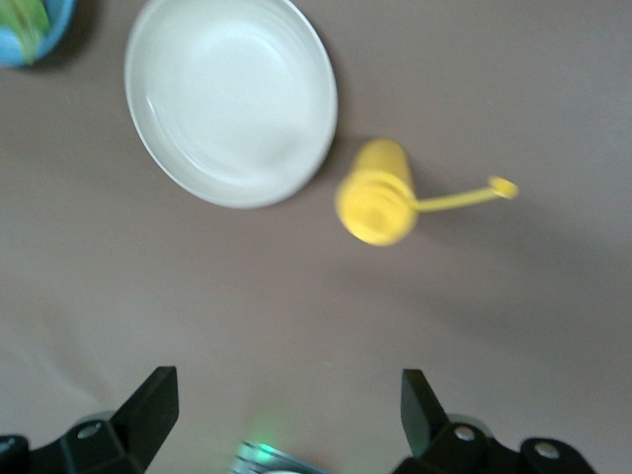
[request] Which of these two is further from the camera: the point at <577, 66>, the yellow bottle at <375, 202>?
[reply] the point at <577, 66>
[request] am i right that the point at <550, 331> is further from camera than the point at <580, 105>
[reply] yep
[request] is the point at <516, 24> further away than 68 cm from cam
[reply] nope
[request] What distance is there between the yellow bottle at <375, 202> and the point at <550, 331>?
[reply] approx. 30.7 cm
